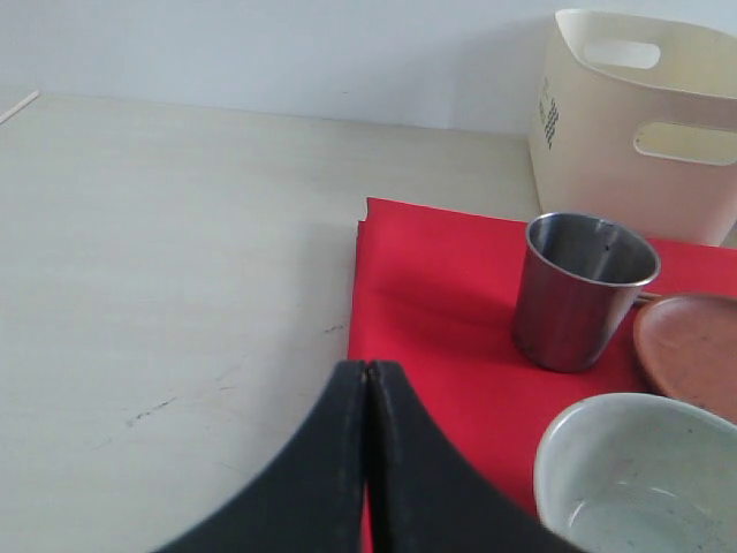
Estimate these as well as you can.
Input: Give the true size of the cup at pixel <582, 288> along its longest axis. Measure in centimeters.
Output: 9.9 centimeters
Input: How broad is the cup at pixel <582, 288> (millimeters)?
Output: 65 millimeters
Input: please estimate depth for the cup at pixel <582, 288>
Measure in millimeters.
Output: 315 millimeters
